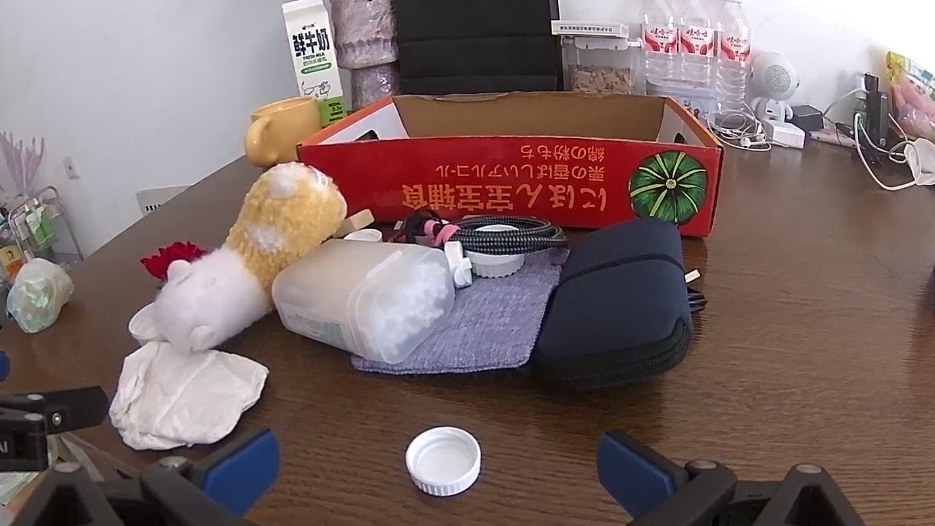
Q: Planning a pinch grasp on the small white cap near x=444, y=458: how wide is it, in meters?
A: 0.030 m.
Q: What distance is there between the dark pouch near x=615, y=325 and the plush toy near x=217, y=295, in meters?
A: 0.207 m.
